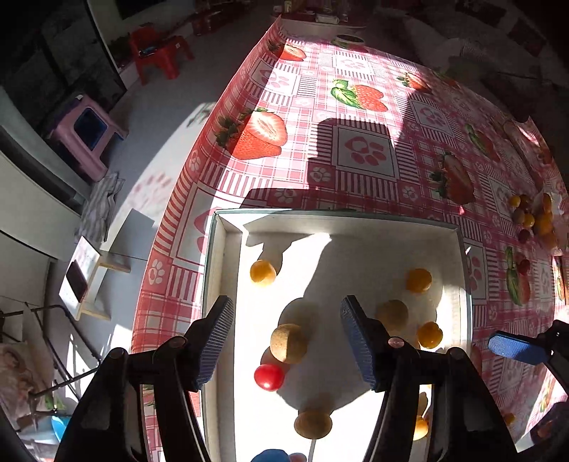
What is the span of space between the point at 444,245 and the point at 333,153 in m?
0.147

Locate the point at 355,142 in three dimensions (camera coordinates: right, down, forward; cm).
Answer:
(7.7, -11.3, 22.1)

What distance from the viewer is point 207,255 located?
0.138 metres

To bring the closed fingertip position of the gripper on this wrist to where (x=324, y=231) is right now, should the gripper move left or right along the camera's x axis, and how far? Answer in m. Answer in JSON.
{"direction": "right", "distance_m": 0.030}

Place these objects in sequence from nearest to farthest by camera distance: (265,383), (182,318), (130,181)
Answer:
(265,383) → (182,318) → (130,181)

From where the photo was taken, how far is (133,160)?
0.902 m

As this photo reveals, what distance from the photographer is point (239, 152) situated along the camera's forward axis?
7.99 inches

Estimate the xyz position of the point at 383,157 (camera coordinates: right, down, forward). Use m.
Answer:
(0.108, -0.095, 0.216)

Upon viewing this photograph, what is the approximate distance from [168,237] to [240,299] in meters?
0.072

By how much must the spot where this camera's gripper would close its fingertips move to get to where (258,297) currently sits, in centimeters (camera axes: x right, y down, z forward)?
(-2.1, 0.7, 3.3)

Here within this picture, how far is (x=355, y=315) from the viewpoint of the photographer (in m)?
0.094

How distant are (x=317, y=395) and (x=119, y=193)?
3.810ft

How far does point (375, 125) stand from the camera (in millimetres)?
233

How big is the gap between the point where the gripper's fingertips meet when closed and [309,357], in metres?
0.058

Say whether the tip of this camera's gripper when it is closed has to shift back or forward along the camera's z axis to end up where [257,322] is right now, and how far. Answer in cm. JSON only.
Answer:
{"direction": "forward", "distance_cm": 2.7}

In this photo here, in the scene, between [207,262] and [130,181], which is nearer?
[207,262]

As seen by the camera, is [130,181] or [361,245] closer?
[361,245]

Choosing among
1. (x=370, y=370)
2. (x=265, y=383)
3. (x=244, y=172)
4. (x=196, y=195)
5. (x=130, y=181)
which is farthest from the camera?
(x=130, y=181)

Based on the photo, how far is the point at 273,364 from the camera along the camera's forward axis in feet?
0.482

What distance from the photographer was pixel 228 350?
15.0 centimetres

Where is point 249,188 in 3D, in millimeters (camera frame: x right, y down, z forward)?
(-34, -50, 197)

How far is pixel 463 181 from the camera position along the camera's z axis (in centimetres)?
21.0

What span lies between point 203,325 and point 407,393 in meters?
0.084

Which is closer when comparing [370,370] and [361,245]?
[370,370]

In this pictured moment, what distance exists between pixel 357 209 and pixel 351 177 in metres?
0.036

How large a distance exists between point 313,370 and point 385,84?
1.359 feet

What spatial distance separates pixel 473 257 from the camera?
179 millimetres
